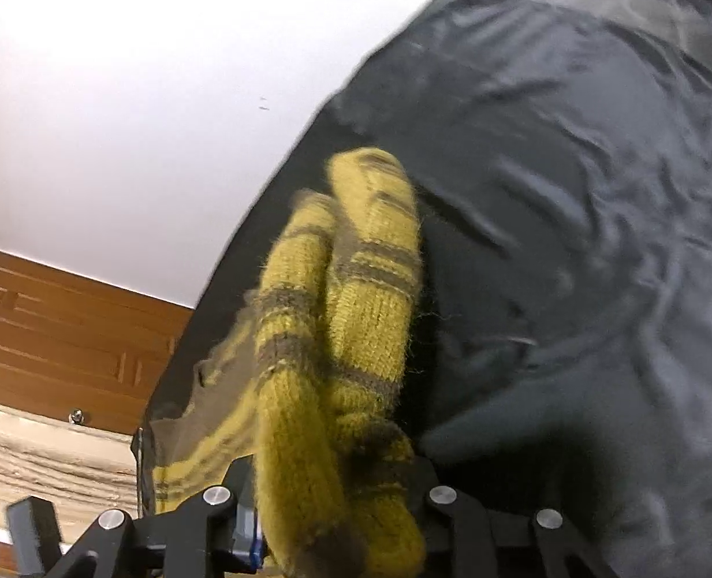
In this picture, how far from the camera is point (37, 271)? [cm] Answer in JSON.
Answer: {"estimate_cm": 138.3}
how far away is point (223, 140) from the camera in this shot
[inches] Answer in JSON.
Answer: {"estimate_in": 53.1}
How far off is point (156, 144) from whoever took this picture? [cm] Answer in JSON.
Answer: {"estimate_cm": 127.1}
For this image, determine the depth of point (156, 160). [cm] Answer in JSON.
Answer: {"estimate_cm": 131.9}
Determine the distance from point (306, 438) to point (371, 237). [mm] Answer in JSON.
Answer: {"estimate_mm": 74}
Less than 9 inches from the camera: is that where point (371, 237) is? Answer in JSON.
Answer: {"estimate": true}
